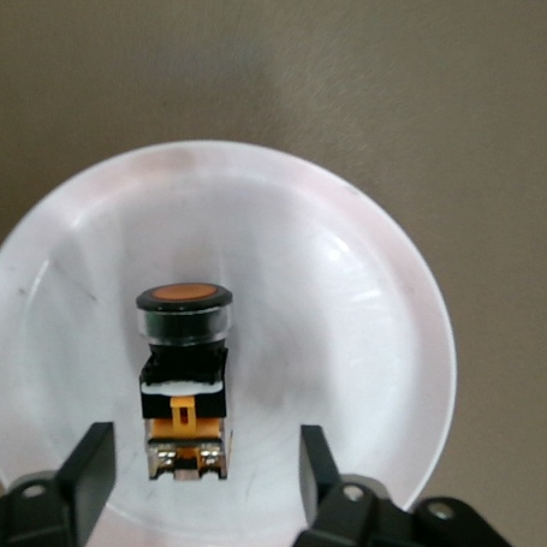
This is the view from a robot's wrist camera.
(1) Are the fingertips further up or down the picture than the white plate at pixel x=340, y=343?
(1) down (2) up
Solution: 1
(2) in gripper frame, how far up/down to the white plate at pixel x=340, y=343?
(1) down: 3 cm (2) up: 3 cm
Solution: 2
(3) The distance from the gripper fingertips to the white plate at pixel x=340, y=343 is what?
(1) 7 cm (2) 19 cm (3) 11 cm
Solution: 1
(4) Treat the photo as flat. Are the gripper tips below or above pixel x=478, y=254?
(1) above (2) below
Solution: 2
